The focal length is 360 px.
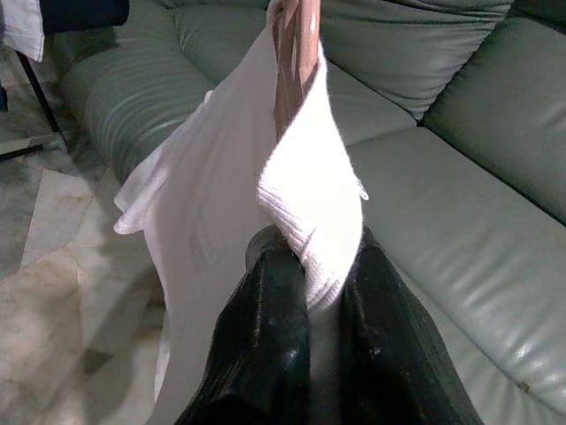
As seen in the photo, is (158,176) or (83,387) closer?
(158,176)

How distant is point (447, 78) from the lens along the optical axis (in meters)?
0.67

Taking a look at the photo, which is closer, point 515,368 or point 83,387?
point 515,368

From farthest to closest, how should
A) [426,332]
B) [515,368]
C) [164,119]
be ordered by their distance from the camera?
[164,119] > [515,368] > [426,332]

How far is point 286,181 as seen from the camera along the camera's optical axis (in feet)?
0.22

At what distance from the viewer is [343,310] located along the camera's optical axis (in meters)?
0.06

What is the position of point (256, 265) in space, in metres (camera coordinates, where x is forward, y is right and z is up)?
(0.066, -0.005, -0.011)

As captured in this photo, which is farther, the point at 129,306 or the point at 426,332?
the point at 129,306

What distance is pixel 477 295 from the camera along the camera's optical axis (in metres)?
0.43

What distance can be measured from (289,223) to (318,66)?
3.4 cm

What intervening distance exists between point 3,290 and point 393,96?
892 mm

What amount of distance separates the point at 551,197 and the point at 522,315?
0.23 m

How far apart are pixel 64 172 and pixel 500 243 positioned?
100.3 centimetres

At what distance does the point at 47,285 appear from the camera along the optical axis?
76.2 cm

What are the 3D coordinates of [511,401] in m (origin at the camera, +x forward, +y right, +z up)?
(0.359, 0.228, -0.194)

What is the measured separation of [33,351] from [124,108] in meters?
0.50

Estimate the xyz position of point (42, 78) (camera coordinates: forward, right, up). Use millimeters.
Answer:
(1084, -739, 395)

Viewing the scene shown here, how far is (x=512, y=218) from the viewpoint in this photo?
0.53m

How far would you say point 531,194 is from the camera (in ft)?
1.88

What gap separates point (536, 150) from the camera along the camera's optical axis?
22.07 inches

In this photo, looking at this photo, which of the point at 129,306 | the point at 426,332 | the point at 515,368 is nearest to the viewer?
the point at 426,332

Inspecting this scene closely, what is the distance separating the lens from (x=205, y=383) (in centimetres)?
5.7

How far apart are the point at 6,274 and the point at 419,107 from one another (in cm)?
92.9
